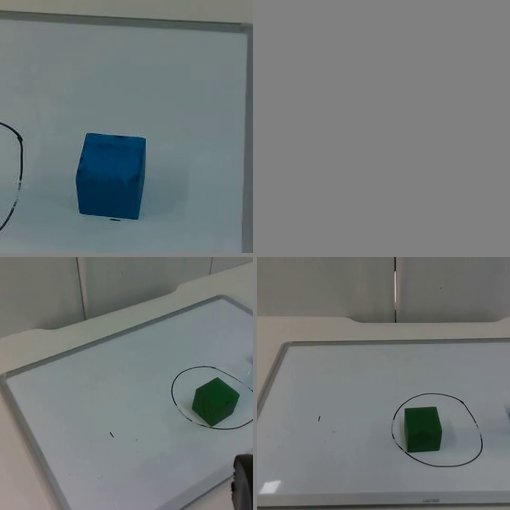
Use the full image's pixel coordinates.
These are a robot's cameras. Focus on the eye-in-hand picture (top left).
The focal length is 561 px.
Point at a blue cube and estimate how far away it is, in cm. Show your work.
Pixel: (111, 175)
Endpoints: (106, 216), (114, 135)
Size in the image = sqrt((114 - 106)^2 + (216 - 135)^2) = 81 px
True size: about 6.8 cm
Depth = focal length * true size / size in the image = 561 * 6.8 / 81 = 47.1 cm
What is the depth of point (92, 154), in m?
0.45
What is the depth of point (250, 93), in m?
0.56
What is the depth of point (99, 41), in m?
0.63
